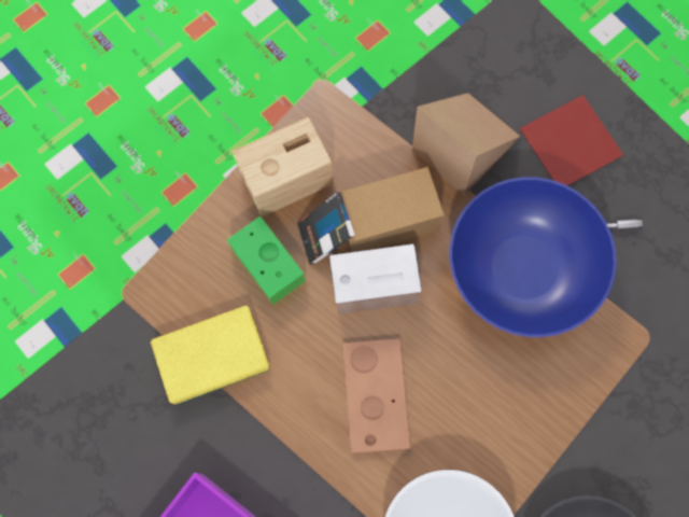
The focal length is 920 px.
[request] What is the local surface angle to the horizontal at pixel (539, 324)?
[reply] about 52 deg
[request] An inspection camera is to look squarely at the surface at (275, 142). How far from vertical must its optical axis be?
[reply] about 0 deg
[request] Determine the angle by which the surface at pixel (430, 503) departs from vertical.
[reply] about 90 deg
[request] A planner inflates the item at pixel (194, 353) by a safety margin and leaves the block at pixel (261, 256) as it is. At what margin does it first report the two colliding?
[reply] about 1 inch
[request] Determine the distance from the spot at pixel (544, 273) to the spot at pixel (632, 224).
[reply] about 5 inches
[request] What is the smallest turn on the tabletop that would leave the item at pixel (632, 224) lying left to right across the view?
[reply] about 4 deg
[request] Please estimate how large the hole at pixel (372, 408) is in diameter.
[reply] about 1 inch
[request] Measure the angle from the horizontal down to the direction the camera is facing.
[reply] about 75 deg
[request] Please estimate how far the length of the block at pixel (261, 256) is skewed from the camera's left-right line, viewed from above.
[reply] about 53 deg
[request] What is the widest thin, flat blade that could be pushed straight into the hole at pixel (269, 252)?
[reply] about 1 inch
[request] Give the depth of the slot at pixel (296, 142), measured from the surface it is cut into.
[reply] about 1 inch
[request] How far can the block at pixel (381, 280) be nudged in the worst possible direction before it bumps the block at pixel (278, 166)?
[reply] about 4 inches
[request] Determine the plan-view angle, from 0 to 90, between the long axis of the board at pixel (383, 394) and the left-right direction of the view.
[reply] about 86 deg
